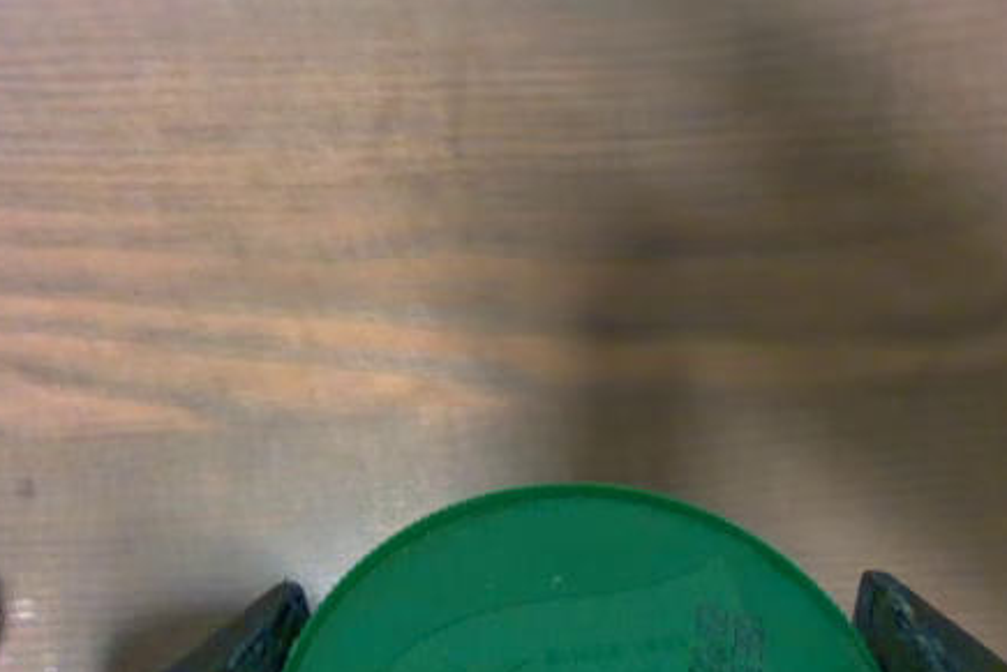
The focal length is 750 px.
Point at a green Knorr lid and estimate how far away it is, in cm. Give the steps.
Location: (573, 645)
Edges: (301, 639), (858, 639)
Size in pixels = 858 - 301 = 557 px
True size ≈ 5.2 cm
Distance = focal length * true size / size in pixels = 750 * 5.2 / 557 = 7.0 cm
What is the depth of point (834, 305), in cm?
23.3
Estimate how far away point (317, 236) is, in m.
0.24
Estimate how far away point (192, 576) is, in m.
0.22
